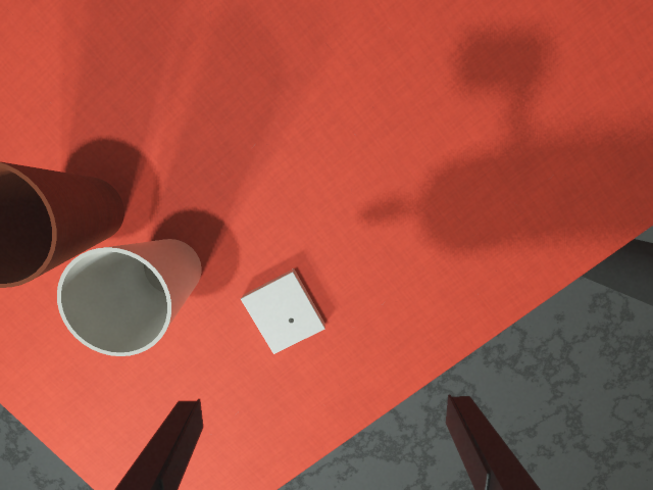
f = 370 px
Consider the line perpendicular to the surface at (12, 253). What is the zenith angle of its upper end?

83 deg

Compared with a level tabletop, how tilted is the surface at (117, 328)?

83 deg

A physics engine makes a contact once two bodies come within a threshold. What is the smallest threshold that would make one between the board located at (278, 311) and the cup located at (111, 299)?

45 mm

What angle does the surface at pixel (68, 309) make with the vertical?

9 deg

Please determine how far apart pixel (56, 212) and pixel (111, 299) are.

96 mm

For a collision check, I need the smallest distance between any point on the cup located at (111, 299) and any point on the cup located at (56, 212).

9 mm

